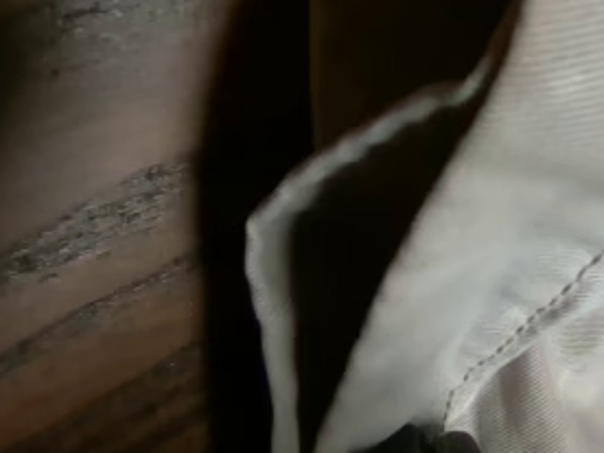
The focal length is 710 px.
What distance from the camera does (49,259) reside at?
2.81 inches

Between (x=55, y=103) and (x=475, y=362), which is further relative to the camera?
(x=475, y=362)

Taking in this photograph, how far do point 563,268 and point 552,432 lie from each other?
3.1 centimetres

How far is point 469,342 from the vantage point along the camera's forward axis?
0.091 metres

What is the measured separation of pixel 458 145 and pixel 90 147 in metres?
0.037

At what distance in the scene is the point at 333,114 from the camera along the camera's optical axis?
0.079m

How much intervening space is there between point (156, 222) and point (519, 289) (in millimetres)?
46

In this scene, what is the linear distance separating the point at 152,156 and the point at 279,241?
16 mm

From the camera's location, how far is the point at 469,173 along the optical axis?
2.88 inches

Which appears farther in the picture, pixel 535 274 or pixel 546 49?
pixel 535 274

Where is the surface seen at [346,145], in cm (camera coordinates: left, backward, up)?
(-0.5, -7.5, 0.8)

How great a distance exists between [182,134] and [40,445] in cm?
3.4

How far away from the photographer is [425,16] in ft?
0.258

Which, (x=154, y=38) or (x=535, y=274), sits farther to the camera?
(x=535, y=274)

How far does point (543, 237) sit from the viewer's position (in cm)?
8.5

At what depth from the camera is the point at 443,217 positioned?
0.247 feet

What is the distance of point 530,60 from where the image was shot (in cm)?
6.7

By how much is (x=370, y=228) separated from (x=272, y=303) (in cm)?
1.4

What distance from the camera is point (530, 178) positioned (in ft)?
0.250

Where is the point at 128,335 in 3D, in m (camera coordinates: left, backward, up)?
(0.017, -0.077, -0.011)

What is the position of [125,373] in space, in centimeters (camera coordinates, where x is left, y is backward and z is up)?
(1.8, -7.8, -1.5)
